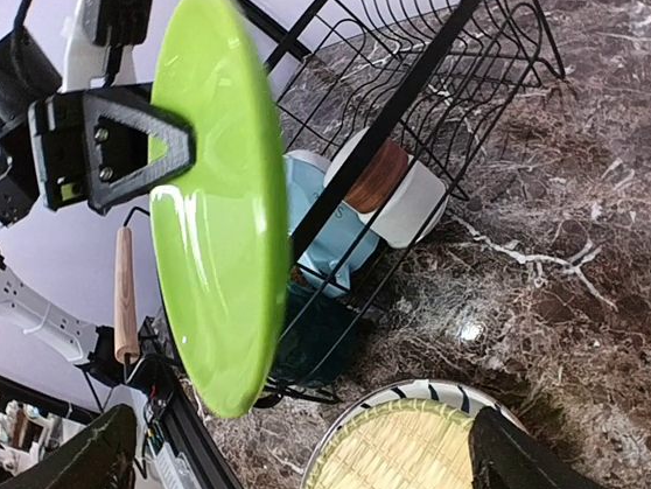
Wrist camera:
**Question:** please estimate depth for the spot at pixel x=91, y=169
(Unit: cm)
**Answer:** about 18.9 cm

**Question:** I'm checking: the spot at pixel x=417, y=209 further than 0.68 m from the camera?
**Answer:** no

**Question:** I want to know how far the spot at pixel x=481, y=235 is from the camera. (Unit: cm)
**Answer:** about 32.8 cm

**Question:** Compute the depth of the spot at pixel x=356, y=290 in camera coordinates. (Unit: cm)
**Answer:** about 39.8 cm

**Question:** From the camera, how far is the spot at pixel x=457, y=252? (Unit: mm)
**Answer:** about 339 mm

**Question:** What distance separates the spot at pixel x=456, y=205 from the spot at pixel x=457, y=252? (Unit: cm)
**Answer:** about 5.0 cm

